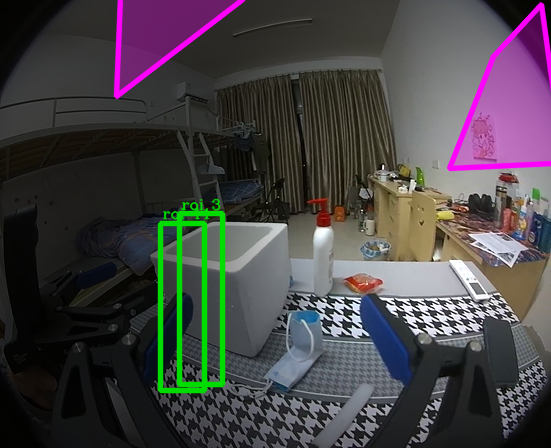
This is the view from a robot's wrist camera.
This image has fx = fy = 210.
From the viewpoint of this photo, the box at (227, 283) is 236 millimetres away.
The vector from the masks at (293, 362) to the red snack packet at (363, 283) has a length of 230 millimetres.
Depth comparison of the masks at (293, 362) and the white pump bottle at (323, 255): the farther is the white pump bottle.
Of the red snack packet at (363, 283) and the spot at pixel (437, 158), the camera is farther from the spot at pixel (437, 158).
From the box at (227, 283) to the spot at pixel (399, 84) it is 3439 millimetres.
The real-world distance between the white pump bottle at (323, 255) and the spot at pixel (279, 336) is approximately 166 millimetres.
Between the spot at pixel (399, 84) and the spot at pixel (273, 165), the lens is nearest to the spot at pixel (399, 84).
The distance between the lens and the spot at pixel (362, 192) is 2945 millimetres.
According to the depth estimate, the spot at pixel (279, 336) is 326 millimetres from the camera.
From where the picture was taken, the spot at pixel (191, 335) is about 326 millimetres away.
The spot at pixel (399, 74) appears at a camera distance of 1966 millimetres.
